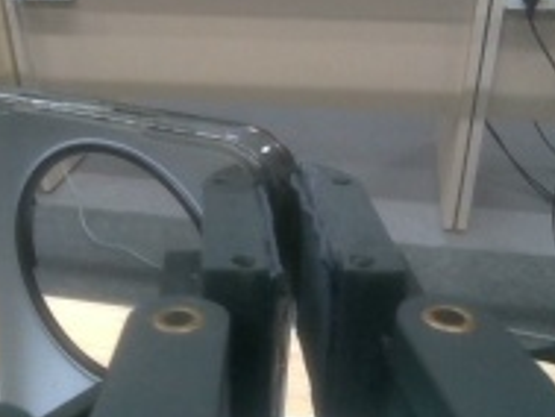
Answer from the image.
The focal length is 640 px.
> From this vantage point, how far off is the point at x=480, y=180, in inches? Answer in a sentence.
Relative to the camera, the point at x=480, y=180 sits at a depth of 76.4 inches.
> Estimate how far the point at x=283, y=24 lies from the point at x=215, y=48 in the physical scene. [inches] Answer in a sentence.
The direct distance between the point at x=215, y=48 and the point at x=283, y=24 works out to 7.2 inches.
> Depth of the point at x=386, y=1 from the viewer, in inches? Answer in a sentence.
The camera is separated from the point at x=386, y=1 by 56.5 inches.
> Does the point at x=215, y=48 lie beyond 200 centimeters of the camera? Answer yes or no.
no
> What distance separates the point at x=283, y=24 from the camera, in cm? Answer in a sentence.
From where the picture was taken, the point at x=283, y=24 is about 150.9 centimeters away.
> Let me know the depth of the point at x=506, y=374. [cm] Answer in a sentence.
The distance between the lens and the point at x=506, y=374 is 6.4 centimeters.
